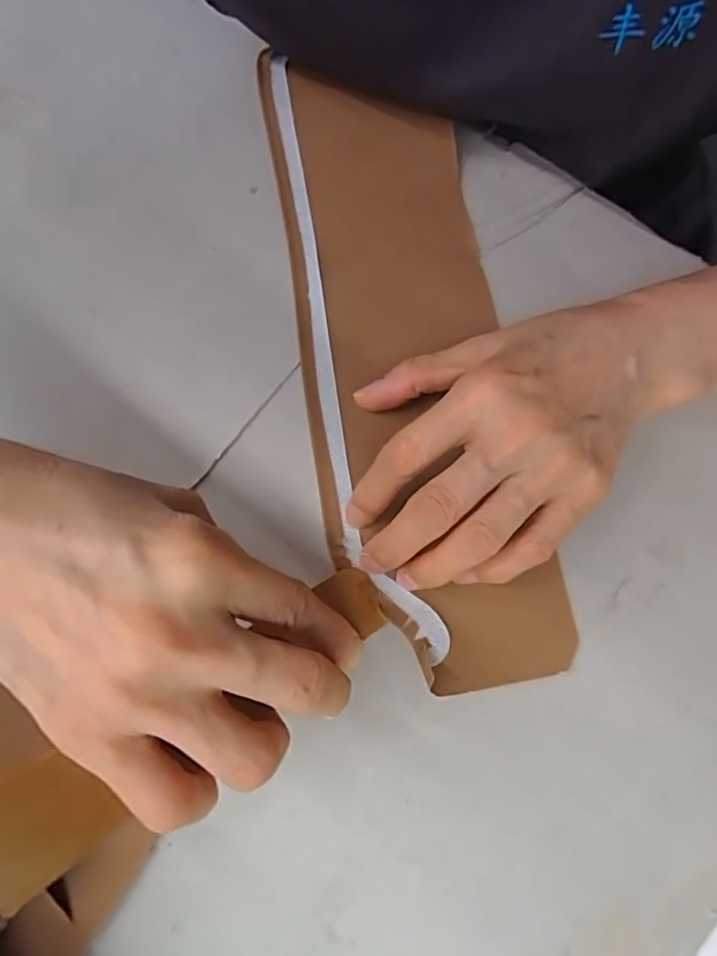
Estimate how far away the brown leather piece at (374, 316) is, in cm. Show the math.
Edges: (281, 56), (439, 696)
True span ≈ 32.1 cm
Span in the image = √((439 - 281)² + (696 - 56)²) = 659 px
Focal length ≈ 560 px
Distance from the camera = focal length · true span / span in the image = 560 · 32.1 / 659 = 27.3 cm
